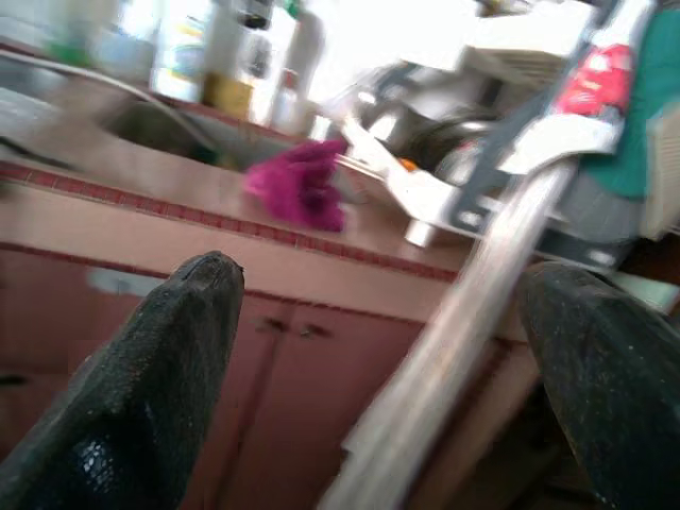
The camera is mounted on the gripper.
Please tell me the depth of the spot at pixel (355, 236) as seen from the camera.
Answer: 53.8 cm
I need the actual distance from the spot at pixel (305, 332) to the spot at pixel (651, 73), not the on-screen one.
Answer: 50.8 cm
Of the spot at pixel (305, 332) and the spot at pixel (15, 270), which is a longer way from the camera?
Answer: The spot at pixel (305, 332)
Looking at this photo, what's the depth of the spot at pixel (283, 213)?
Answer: 48.9 cm
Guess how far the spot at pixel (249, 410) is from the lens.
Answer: 64.9 cm
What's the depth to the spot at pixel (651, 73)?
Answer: 44.6 cm
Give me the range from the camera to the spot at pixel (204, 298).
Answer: 7.8 cm
